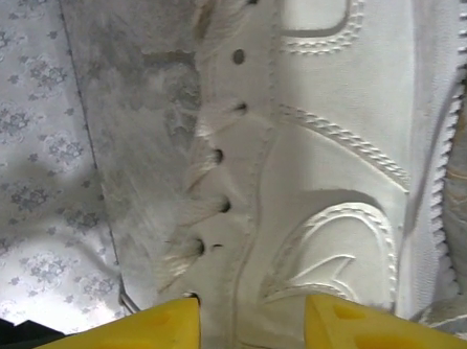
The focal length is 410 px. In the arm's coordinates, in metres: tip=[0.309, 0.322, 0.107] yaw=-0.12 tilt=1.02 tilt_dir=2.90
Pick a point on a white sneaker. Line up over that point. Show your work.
White sneaker: pixel (334, 20)
Spot straight below the gripper: (301, 294)
Error right in the picture: about -0.013 m (as if seen from straight overhead; perspective puts the point's pixel right of the landing spot)
Error up in the picture: about 0.064 m
Picture right, in the arm's axes = (cos(yaw), sin(yaw)) = (cos(-0.12), sin(-0.12)) = (0.993, -0.120)
Picture up, in the arm's axes = (-sin(yaw), cos(yaw)) = (0.120, 0.993)
Move = error right * picture right + error up * picture up = -0.013 * (0.993, -0.120) + 0.064 * (0.120, 0.993) = (-0.005, 0.065) m
New position = tip + move = (0.309, 0.322) + (-0.005, 0.065) = (0.304, 0.387) m
Distance to move = sqrt((-0.005)^2 + 0.065^2) = 0.065 m
Already lined up (within 0.02 m)? 0.065 >= 0.02, so no
